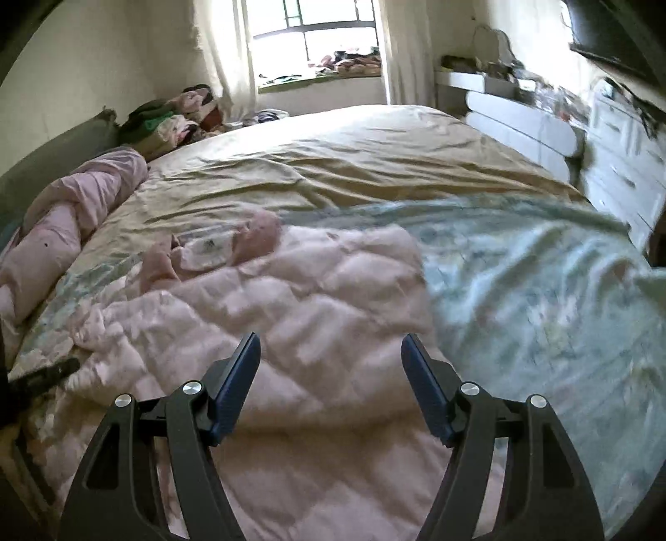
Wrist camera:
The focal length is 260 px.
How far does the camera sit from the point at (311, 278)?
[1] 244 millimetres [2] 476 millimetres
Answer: [1]
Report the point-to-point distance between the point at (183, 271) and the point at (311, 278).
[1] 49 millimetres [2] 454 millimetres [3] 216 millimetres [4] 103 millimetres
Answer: [3]
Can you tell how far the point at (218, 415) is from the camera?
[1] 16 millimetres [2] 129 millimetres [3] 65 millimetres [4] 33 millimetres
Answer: [3]
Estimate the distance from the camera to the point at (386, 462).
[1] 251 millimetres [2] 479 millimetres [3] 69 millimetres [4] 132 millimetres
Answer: [4]
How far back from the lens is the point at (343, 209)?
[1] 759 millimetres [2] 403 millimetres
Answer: [2]
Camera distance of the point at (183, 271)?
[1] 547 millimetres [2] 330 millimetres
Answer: [2]
